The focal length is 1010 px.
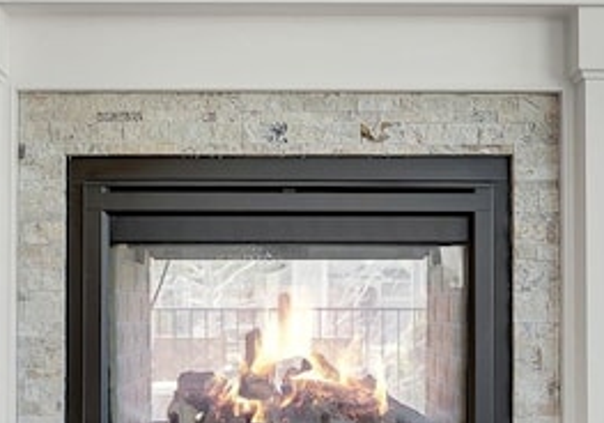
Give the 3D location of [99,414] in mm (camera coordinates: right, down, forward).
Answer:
(-443, 444, 2171)

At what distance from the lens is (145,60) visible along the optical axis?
2.23 m

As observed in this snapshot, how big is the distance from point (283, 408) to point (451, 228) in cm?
55

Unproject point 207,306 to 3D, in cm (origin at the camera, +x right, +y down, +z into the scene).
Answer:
(-21, 22, 227)

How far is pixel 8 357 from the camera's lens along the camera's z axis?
215 centimetres

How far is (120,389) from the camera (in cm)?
224

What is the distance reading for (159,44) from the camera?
2232 mm

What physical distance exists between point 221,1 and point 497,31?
0.60m

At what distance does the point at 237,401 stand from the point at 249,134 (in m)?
0.60

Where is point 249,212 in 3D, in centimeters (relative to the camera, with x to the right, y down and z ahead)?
(-12, 0, 225)

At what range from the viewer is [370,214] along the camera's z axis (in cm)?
225

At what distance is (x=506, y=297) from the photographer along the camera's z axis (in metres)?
2.23

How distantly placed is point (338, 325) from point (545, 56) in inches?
29.1

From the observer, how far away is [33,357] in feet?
7.17

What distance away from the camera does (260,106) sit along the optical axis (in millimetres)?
2256

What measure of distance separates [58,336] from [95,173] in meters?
0.37

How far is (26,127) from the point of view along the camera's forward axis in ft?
7.36

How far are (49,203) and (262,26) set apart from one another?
0.60 meters
